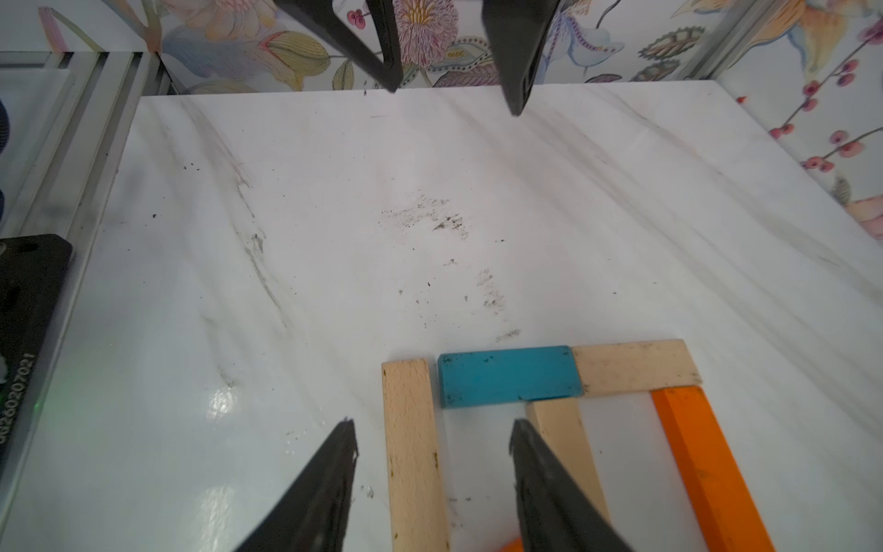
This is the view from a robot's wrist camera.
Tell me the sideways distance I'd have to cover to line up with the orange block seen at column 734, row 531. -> The lateral shift required before the jaws line up with the orange block seen at column 734, row 531 is 16.8 cm right.
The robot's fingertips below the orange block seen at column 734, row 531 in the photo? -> No.
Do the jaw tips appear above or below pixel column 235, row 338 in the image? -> In the image, the jaw tips are below pixel column 235, row 338.
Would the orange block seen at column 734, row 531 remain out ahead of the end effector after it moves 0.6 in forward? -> yes
